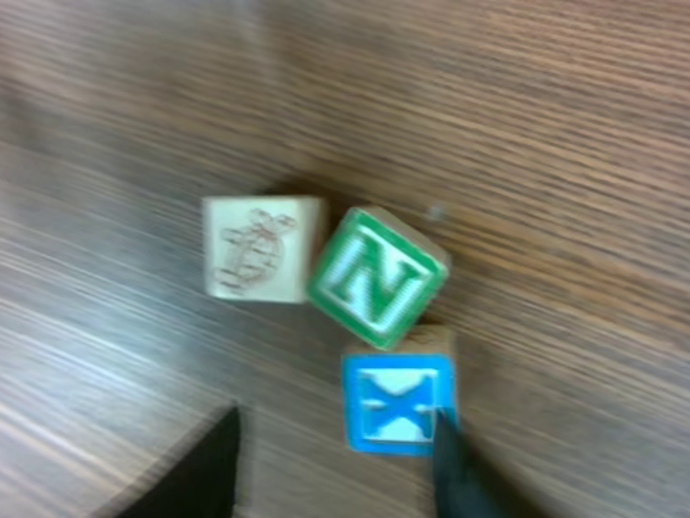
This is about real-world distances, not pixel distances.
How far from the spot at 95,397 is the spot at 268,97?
14.3 centimeters
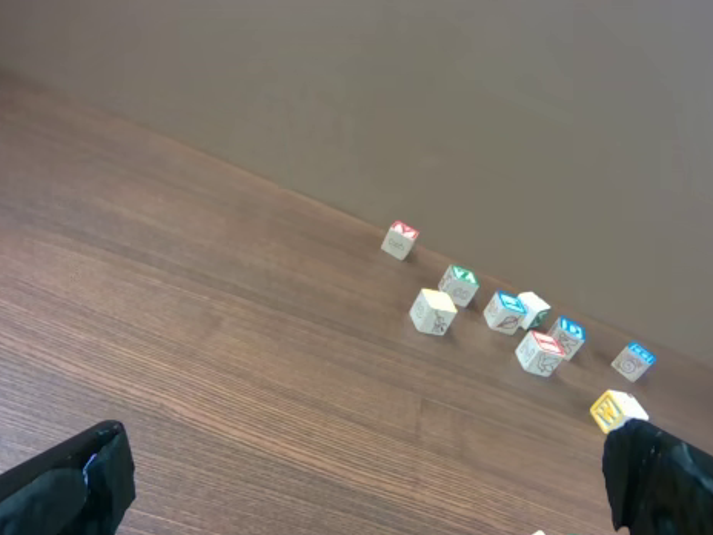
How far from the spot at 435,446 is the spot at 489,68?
40.1 centimeters
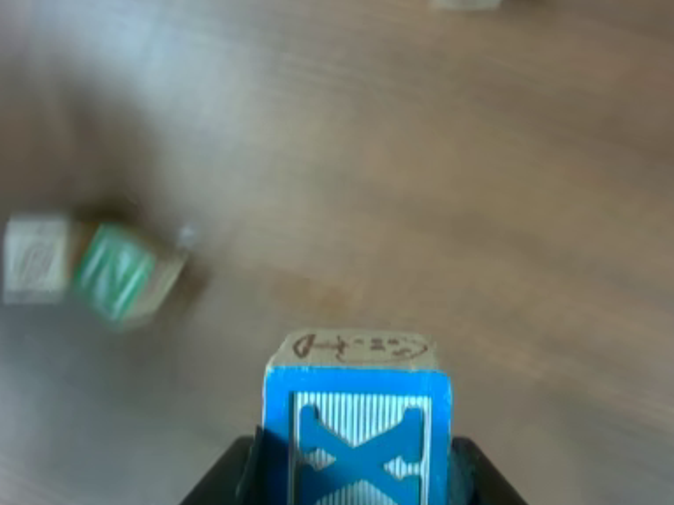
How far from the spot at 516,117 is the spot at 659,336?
11.1 centimeters
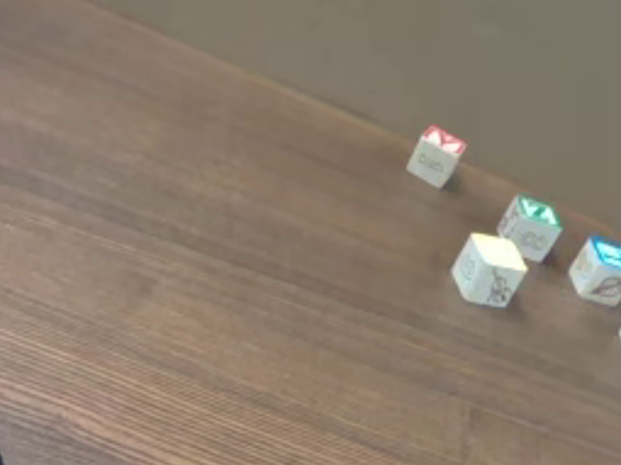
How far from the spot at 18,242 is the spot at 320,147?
24.1 centimeters
